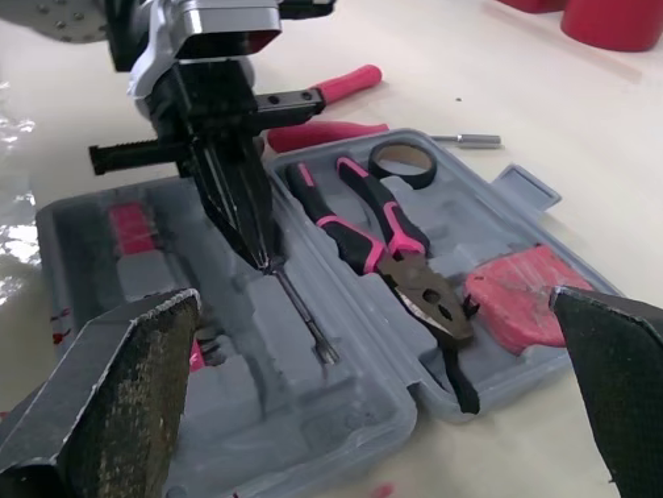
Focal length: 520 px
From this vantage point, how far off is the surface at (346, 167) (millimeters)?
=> 322 mm
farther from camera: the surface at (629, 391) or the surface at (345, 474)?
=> The surface at (345, 474)
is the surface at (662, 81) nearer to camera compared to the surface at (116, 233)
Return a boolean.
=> False
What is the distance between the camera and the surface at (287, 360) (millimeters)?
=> 217 mm
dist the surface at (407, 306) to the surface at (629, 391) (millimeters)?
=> 168 mm
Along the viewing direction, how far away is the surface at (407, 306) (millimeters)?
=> 243 mm
